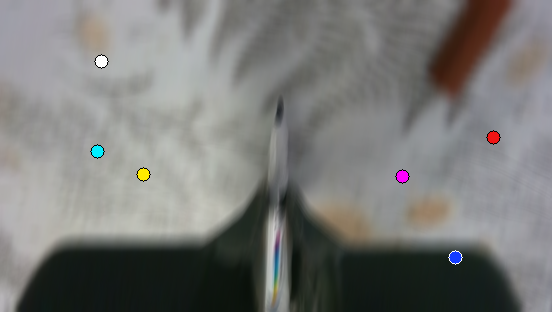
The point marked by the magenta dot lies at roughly 14 centimetres from the camera.
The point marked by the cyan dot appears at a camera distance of 14 centimetres.
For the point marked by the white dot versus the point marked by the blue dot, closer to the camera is the point marked by the blue dot.
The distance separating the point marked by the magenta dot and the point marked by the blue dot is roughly 12 centimetres.
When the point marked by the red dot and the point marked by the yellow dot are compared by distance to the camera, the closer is the point marked by the red dot.
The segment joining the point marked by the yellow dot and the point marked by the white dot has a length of 6 centimetres.
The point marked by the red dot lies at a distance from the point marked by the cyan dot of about 19 centimetres.
